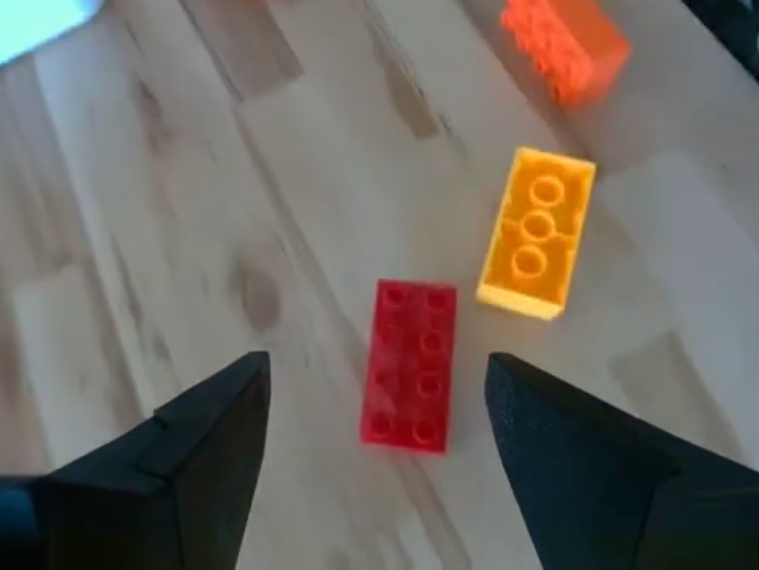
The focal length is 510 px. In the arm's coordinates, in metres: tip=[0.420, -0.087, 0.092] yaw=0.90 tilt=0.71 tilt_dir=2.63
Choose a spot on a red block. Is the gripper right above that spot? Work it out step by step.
Red block: at (408, 363)
Spot straight below the gripper: (401, 419)
Error right in the image ≈ 0.003 m
Error up in the image ≈ 0.020 m
Image right, in the arm's axes = (cos(yaw), sin(yaw)) = (cos(0.90), sin(0.90)) = (0.622, 0.783)
Image up, in the arm's axes = (-sin(yaw), cos(yaw)) = (-0.783, 0.622)
Move = error right × image right + error up × image up = 0.003 × (0.622, 0.783) + 0.020 × (-0.783, 0.622) = (-0.014, 0.015) m
Target = tip + move = (0.420, -0.087) + (-0.014, 0.015) = (0.406, -0.072) m
Length of the move = √((-0.014)² + 0.015²) = 0.021 m
Lined up (within 0.02 m)? 0.021 ≥ 0.02, so no
